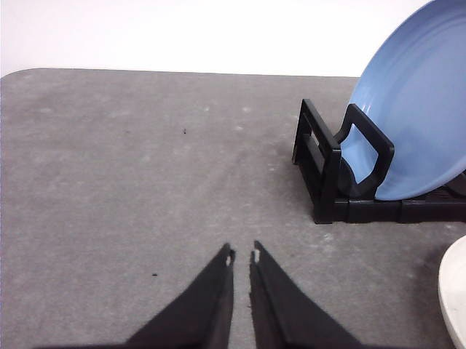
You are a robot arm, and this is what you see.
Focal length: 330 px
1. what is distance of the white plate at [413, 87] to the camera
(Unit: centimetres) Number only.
34.7
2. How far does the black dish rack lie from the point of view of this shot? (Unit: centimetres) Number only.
29.8
